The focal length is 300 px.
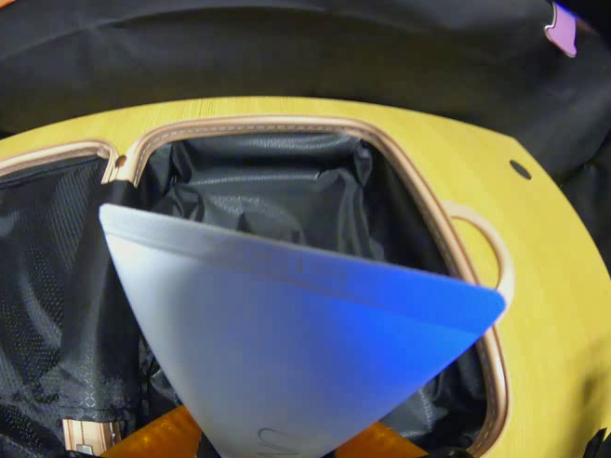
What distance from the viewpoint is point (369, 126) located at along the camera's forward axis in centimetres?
25.8

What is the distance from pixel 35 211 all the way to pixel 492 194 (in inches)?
20.56

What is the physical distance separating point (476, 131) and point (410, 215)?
0.42 meters

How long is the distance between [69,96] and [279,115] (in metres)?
0.33

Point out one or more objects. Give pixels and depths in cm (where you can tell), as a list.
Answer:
- white-to-blue tube (286,341): 4.7 cm
- open suitcase (496,369)

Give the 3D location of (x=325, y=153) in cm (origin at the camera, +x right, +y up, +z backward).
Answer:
(2.0, 7.9, -26.5)

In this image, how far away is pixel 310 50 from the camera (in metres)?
0.34

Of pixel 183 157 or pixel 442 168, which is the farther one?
pixel 442 168

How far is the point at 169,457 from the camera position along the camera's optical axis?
61mm

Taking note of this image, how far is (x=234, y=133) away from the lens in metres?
0.23

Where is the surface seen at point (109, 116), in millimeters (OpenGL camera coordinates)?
(-278, 204, -337)

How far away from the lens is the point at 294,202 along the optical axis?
0.26m

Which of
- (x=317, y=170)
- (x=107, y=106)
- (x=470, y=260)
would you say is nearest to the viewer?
(x=470, y=260)

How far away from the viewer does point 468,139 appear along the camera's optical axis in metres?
0.45

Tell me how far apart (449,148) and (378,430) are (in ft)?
1.44

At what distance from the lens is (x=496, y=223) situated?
0.32 metres

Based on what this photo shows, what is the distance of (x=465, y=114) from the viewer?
47.6cm

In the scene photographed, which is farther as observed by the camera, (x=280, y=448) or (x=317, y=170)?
(x=317, y=170)
